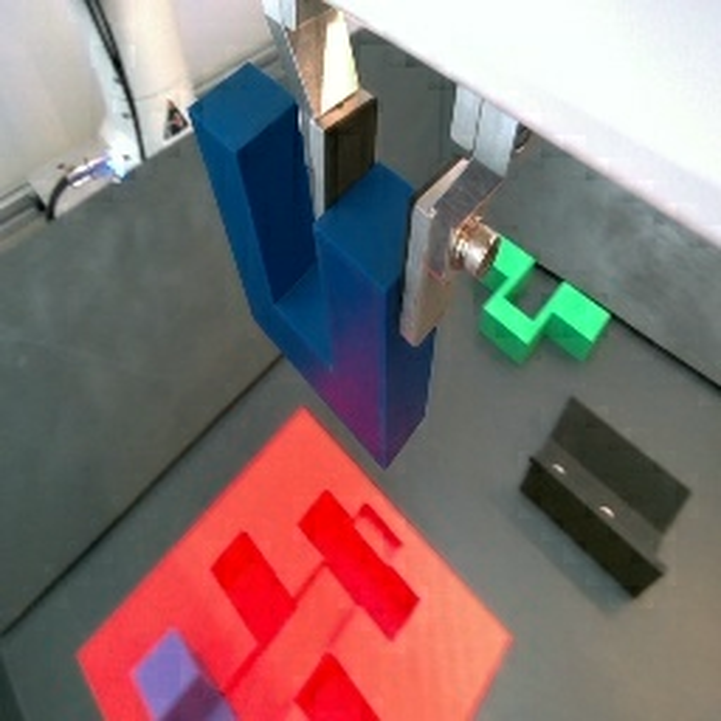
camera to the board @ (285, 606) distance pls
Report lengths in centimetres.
37.6 cm
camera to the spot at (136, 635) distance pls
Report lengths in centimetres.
33.0 cm
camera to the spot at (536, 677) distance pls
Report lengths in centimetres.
36.1 cm
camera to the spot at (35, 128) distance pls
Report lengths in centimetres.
77.3 cm
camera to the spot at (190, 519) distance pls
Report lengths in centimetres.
43.2 cm
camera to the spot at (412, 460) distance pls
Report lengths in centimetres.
46.0 cm
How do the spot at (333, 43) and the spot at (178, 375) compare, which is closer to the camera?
The spot at (333, 43)
